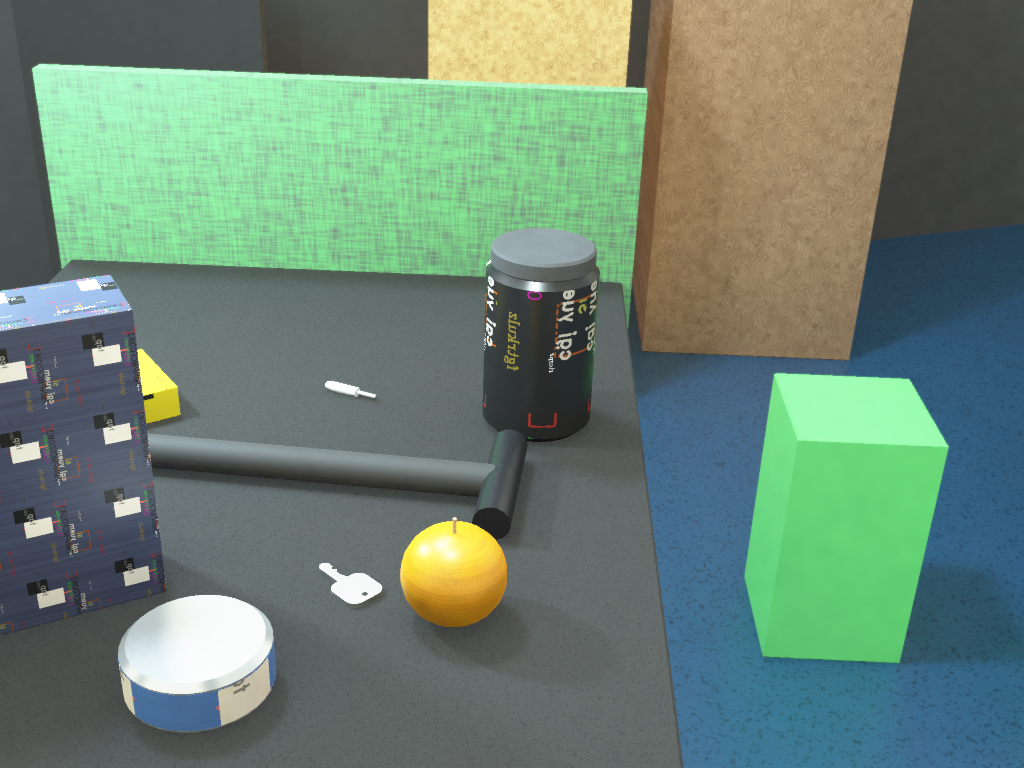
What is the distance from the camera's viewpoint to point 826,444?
1898mm

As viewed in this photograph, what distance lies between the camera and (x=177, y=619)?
2.258ft

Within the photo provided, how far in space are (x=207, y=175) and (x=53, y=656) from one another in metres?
0.63

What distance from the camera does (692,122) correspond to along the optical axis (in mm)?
2903

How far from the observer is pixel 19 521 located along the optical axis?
69.8 centimetres

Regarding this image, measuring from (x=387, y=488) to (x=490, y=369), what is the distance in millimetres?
132

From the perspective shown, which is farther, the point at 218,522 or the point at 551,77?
the point at 551,77

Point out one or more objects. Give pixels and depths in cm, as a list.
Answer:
- key (352,587): 77.2 cm
- plug (348,390): 100.9 cm

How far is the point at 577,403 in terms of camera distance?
3.101ft

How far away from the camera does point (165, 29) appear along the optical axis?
256.5cm

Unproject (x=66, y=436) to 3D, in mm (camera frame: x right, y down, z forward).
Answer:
(-256, 30, 690)

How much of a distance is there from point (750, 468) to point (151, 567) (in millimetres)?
2060

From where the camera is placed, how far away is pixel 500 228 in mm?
1235

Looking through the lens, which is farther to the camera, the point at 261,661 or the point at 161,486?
the point at 161,486

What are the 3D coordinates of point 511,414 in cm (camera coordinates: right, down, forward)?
(0.0, 2.4, 94.1)

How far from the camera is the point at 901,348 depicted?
10.697ft

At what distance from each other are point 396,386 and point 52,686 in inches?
16.45

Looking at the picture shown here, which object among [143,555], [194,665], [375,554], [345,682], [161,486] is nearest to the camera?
[194,665]
